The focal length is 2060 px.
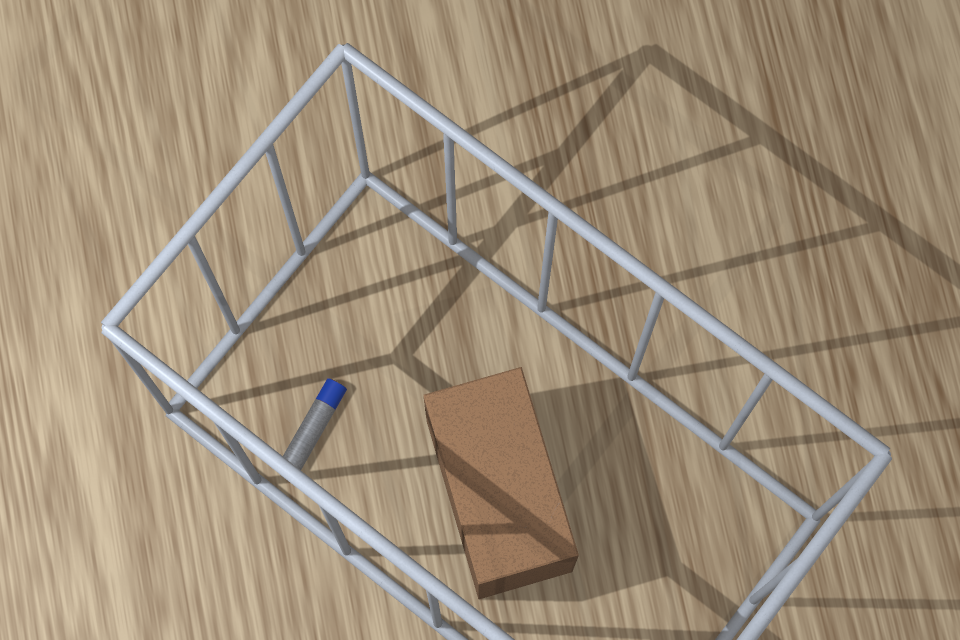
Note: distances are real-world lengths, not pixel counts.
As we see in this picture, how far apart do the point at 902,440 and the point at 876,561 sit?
58 mm

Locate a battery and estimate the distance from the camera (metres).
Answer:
(314, 423), 0.941 metres

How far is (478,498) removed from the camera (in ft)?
2.885

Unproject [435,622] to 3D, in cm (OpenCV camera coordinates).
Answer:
(-1.9, 13.2, 89.8)

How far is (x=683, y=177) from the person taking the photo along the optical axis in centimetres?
97.9

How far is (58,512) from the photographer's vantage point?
941 millimetres

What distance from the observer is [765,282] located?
967 millimetres

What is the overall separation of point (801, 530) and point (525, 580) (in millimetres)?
129

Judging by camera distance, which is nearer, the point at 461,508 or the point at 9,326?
the point at 461,508

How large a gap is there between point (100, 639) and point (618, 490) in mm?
244

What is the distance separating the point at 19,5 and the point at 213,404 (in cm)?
31.4

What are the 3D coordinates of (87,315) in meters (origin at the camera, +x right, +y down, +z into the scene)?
(-0.183, -0.002, 0.963)

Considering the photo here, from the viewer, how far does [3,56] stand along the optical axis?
0.993 m

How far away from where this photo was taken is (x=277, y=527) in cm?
94.0

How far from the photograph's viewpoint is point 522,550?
0.874 metres

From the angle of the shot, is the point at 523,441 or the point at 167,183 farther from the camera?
the point at 167,183

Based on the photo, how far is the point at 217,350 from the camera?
3.124 feet

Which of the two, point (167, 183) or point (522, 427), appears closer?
point (522, 427)
